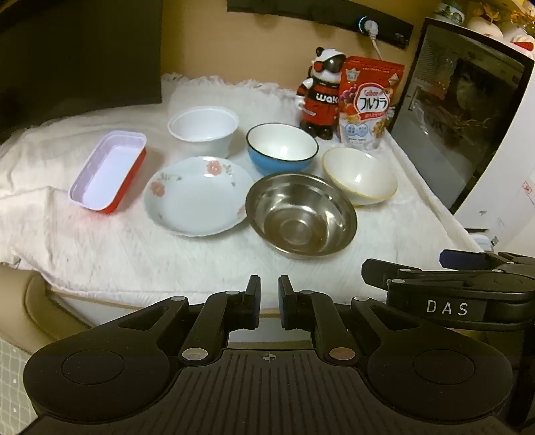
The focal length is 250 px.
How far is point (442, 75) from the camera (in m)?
0.408
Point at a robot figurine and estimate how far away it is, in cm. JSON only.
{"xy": [316, 100], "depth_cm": 54.0}
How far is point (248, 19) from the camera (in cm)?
47.1
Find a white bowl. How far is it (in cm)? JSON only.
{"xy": [364, 178], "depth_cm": 47.1}
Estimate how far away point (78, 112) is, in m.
0.456
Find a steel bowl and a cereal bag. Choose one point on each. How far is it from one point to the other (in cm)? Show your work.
Steel bowl: at (301, 215), depth ≈ 41.6 cm
Cereal bag: at (368, 83), depth ≈ 51.6 cm
Difference in the image plane ≈ 37.5 cm
Depth difference = 51.6 − 41.6 = 10.0 cm
Distance = √(difference in the image plane² + depth difference²) = √(37.5² + 10.0²) = 38.8 cm
